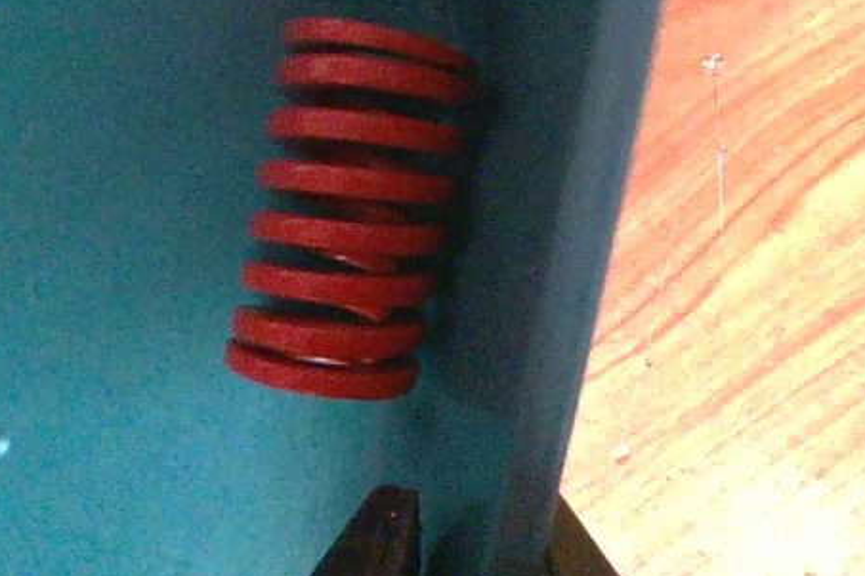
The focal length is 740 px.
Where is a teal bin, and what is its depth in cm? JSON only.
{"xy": [92, 510], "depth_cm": 13.0}
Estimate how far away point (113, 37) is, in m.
0.121
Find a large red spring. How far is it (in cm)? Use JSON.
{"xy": [342, 325], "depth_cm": 10.7}
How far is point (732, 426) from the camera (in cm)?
13.8
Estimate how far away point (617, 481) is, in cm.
13.8
